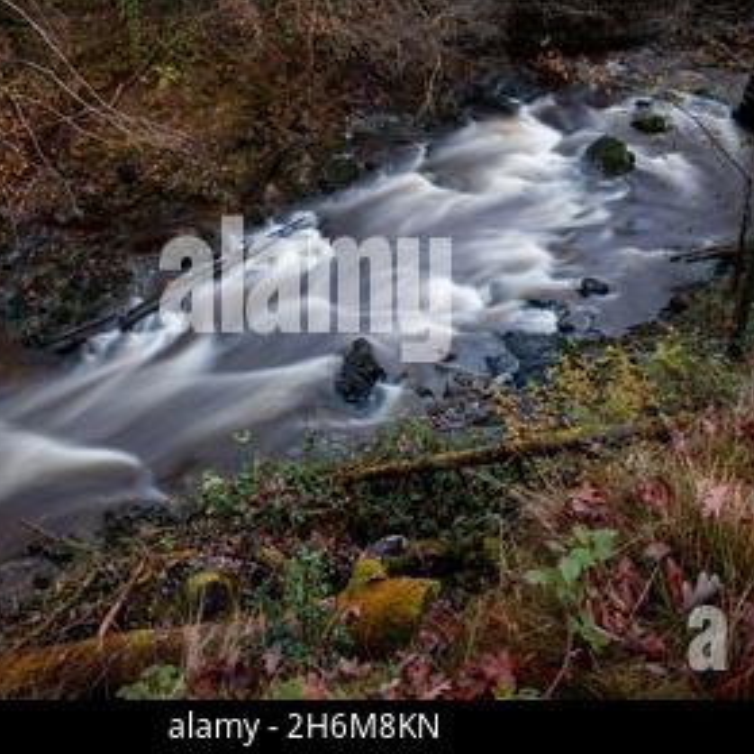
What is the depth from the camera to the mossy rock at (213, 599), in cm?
437.1
